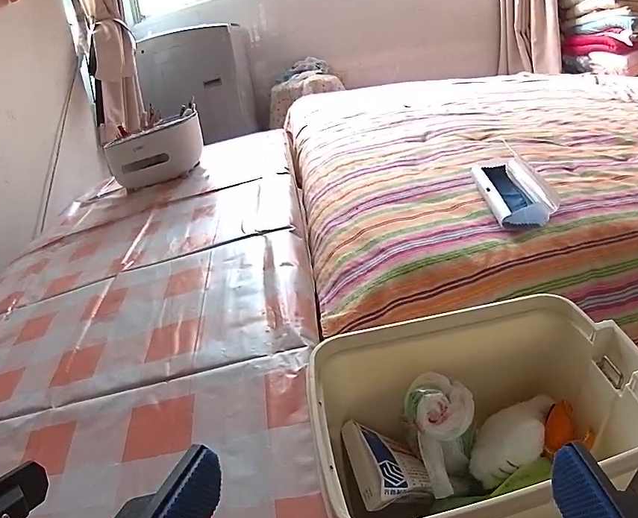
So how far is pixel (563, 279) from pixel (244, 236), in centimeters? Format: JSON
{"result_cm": 37.8}
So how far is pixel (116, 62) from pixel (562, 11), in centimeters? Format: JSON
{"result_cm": 248.2}
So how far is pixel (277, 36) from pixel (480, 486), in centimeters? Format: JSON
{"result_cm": 274.6}
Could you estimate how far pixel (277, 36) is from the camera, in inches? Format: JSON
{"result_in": 100.4}
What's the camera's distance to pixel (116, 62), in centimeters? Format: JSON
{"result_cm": 154.7}
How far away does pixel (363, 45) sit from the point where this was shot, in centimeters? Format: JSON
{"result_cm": 260.5}
